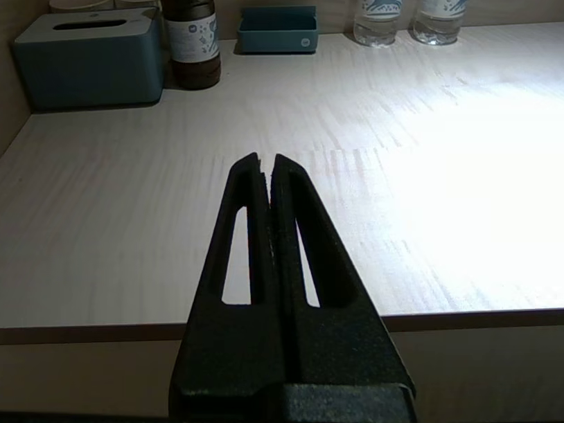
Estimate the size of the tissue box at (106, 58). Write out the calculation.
True size ~ 16.6 cm
Edges: (16, 65), (160, 55)
Size in pixels = sqrt((160 - 16)**2 + (65 - 55)**2) = 144 px
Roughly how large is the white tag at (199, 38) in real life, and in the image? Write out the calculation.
True size ~ 5.7 cm
Edges: (170, 42), (217, 36)
Size in pixels = sqrt((217 - 170)**2 + (42 - 36)**2) = 47 px
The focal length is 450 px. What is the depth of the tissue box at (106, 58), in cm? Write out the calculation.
Distance from the camera = focal length * true size / size in pixels = 450 * 16.6 / 144 = 51.9 cm
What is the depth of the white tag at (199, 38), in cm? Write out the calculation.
Distance from the camera = focal length * true size / size in pixels = 450 * 5.7 / 47 = 54.6 cm
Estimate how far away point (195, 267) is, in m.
0.35
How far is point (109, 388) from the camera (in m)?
0.35
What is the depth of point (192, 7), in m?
0.52
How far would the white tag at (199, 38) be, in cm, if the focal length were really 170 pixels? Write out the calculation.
Distance from the camera = focal length * true size / size in pixels = 170 * 5.7 / 47 = 20.6 cm
